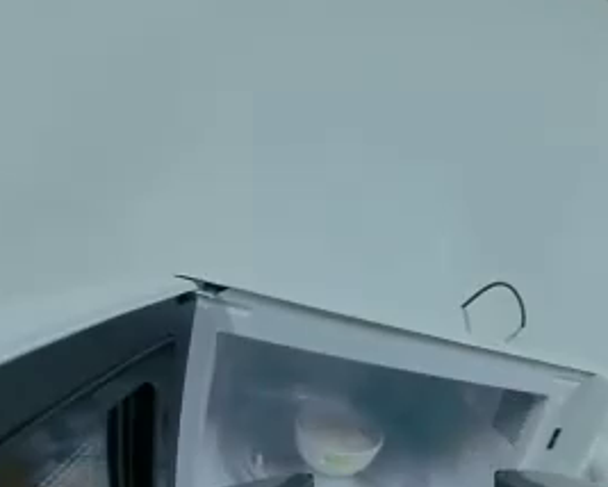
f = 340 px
Could you estimate how far the spot at pixel (151, 48) is from the camera?
Options: 28.0 inches | 207.7 inches | 106.4 inches | 54.5 inches
28.0 inches
Compare the spot at pixel (554, 454) with the spot at pixel (488, 69): which one is closer to the camera?
Options: the spot at pixel (488, 69) | the spot at pixel (554, 454)
the spot at pixel (554, 454)
Range to the spot at pixel (288, 60)?
Options: 16.7 inches | 28.5 inches | 48.7 inches
28.5 inches
What's the camera depth reading for the spot at pixel (358, 94)?
Options: 83.2 inches | 141.4 inches | 28.8 inches | 49.0 inches
28.8 inches
Tell me how far into the scene the spot at pixel (329, 5) sits, measured from the camera.
Options: 28.4 inches | 90.9 inches | 50.8 inches
28.4 inches
